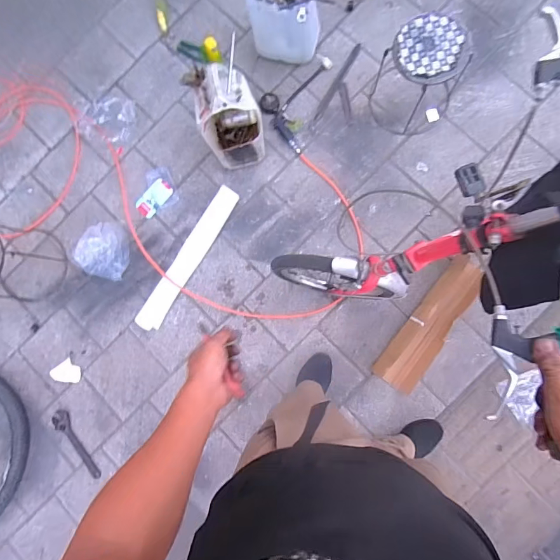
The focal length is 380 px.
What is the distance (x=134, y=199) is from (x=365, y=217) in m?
0.877

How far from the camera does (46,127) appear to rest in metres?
1.551

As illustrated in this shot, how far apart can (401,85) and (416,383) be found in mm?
1053

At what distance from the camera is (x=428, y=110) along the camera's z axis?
1365mm

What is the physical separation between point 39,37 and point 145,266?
3.380 feet

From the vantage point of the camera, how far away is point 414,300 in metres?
1.319

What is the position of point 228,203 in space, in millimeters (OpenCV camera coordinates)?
(-190, -282, 1409)

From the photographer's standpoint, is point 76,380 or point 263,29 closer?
point 263,29

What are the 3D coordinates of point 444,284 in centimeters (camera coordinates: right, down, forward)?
(53.5, 1.3, 124.3)

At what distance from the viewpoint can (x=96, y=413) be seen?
143.3 cm

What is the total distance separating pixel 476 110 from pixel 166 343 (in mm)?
1399

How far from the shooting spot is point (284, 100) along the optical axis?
56.06 inches

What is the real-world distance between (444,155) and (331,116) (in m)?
0.432

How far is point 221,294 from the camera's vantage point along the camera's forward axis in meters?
1.414

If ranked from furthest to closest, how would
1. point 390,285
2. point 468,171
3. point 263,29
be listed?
1. point 263,29
2. point 468,171
3. point 390,285

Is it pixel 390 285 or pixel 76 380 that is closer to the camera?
pixel 390 285

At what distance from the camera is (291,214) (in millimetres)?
1409

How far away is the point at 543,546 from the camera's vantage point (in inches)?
47.91

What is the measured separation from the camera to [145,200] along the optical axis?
1466mm

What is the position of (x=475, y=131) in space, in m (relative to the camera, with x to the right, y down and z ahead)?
(0.693, -0.526, 1.358)

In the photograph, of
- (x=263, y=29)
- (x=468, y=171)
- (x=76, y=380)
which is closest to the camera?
(x=468, y=171)

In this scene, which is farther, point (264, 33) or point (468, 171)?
point (264, 33)

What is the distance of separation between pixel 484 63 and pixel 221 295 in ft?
4.125
